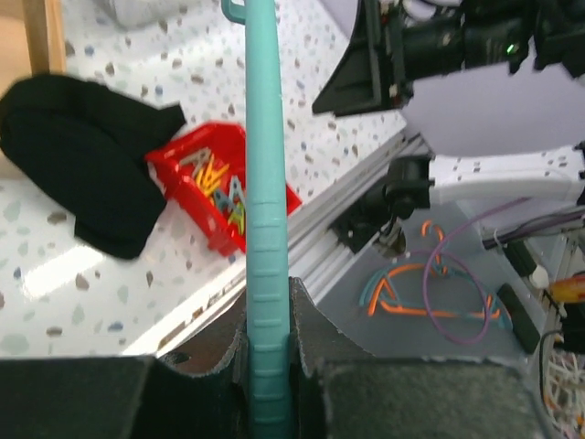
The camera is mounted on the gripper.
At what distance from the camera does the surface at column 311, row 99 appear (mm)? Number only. 695
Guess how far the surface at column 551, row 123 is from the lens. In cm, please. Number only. 66.4
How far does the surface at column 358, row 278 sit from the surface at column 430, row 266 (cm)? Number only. 17.4
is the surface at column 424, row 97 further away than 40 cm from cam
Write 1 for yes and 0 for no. 1
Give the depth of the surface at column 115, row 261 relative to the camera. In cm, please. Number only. 42.2
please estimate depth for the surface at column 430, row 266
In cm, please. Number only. 68.6
